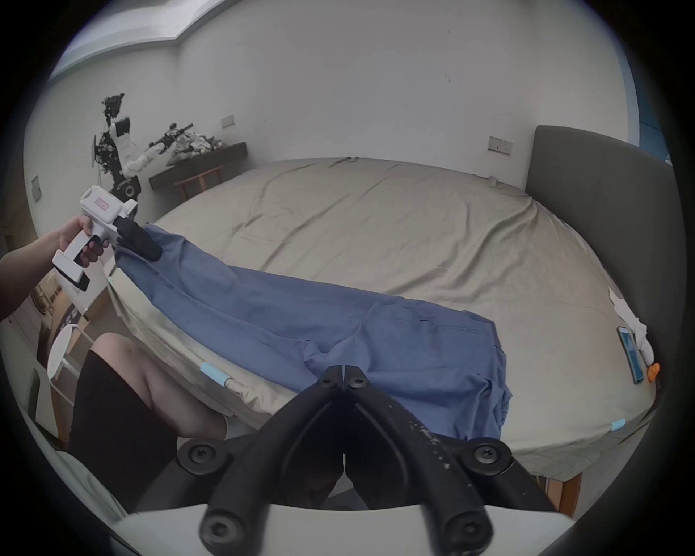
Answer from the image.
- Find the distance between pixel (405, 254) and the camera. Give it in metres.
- Approx. 0.397 metres.
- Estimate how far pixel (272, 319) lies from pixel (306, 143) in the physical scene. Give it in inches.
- Approx. 59.7 inches.
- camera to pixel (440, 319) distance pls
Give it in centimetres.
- Approx. 24.8 centimetres.
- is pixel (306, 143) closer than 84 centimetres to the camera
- No.
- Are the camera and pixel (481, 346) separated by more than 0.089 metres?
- Yes.
